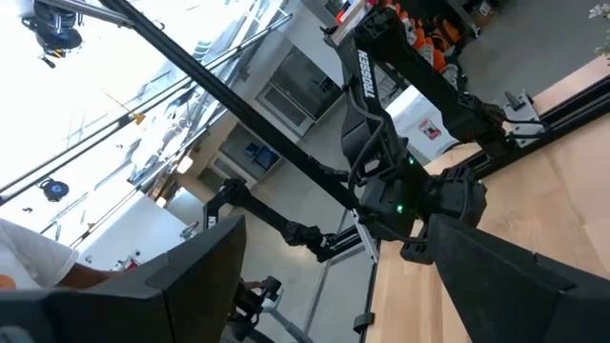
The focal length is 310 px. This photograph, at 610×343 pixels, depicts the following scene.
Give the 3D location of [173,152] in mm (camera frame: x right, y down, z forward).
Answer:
(-2210, -345, 5135)

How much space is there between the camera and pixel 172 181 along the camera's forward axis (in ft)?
16.607

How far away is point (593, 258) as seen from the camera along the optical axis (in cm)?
39.8

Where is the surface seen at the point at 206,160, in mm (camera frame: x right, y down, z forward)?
(-1682, -219, 5192)

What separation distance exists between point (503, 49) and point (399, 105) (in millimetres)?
1506

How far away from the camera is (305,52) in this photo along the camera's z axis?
208.49 inches

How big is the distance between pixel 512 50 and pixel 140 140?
4.980 meters

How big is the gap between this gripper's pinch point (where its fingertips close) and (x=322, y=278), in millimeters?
2804

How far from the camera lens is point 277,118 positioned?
214.95 inches

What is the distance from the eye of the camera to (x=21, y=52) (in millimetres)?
2505

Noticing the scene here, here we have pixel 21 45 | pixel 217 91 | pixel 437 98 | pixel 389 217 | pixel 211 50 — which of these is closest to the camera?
pixel 389 217

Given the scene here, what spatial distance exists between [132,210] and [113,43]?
99.80 inches

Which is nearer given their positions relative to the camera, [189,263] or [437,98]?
[189,263]

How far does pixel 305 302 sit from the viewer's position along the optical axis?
2.709 metres

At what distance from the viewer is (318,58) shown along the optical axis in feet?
17.491

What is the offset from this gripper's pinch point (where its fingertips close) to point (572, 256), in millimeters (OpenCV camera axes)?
(357, 96, 310)

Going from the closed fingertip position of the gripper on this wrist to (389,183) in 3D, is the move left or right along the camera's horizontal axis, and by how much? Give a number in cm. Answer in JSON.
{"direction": "right", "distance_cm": 10.1}

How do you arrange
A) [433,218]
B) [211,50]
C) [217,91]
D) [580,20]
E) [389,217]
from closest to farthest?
[433,218] → [389,217] → [217,91] → [580,20] → [211,50]

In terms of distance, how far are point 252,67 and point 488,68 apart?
3.663 metres

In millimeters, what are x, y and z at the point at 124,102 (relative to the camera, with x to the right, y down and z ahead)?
(-2336, -915, 3927)

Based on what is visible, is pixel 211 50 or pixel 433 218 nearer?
pixel 433 218

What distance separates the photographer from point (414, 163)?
0.440m

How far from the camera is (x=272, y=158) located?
5223mm

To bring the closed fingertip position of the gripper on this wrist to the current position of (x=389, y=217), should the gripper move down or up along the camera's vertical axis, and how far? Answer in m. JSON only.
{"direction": "down", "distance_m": 0.037}

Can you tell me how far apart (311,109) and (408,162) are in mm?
5158

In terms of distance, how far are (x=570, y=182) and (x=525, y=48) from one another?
2.778 meters

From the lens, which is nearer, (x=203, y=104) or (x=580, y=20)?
(x=580, y=20)
